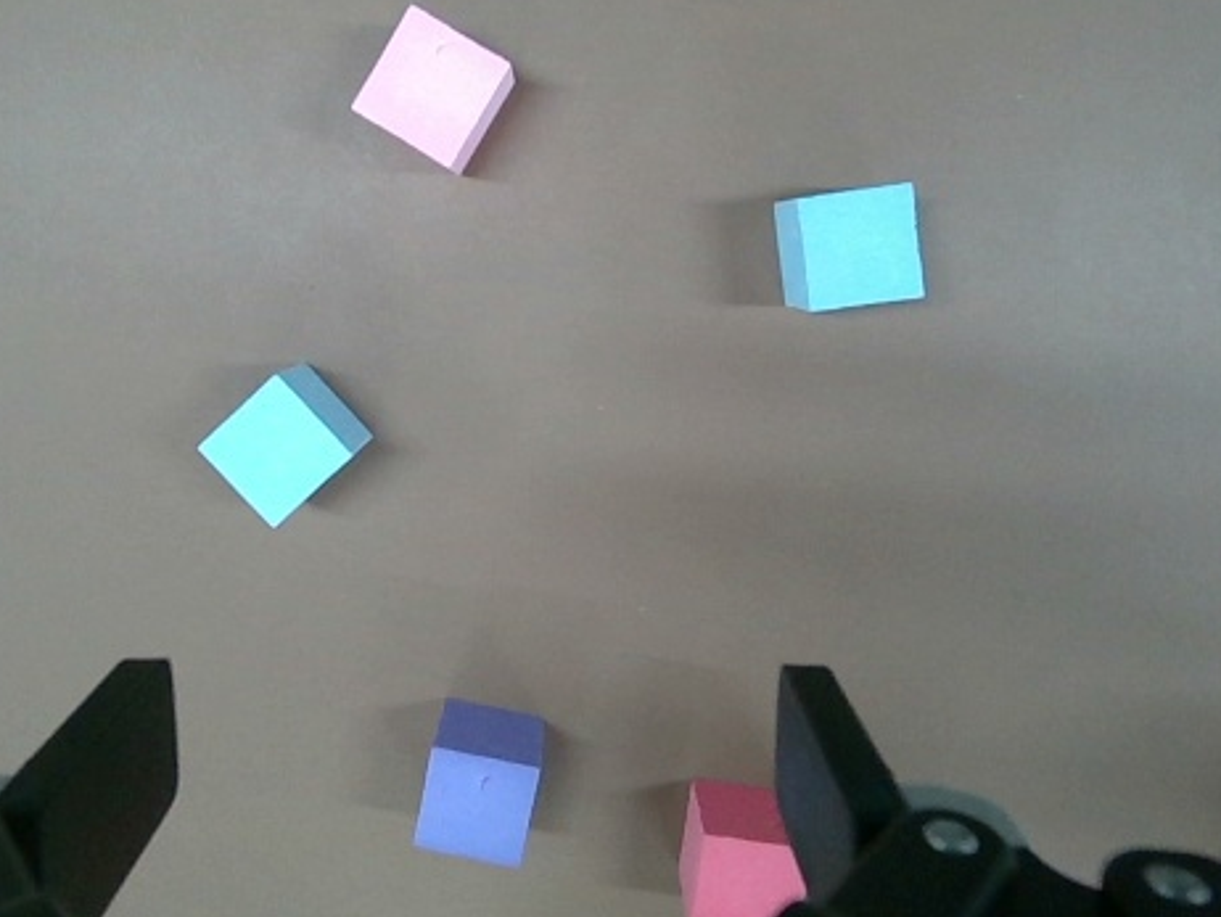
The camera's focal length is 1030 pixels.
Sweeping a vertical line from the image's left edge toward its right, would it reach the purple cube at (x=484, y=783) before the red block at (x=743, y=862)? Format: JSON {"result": "yes"}
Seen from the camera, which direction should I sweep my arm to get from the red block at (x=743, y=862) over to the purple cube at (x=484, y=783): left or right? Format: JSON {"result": "left"}
